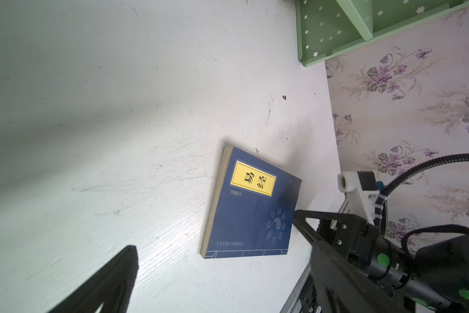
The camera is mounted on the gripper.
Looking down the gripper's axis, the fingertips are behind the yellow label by 15 cm.
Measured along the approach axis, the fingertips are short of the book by 14 cm.
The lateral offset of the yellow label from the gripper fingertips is 3 cm right.
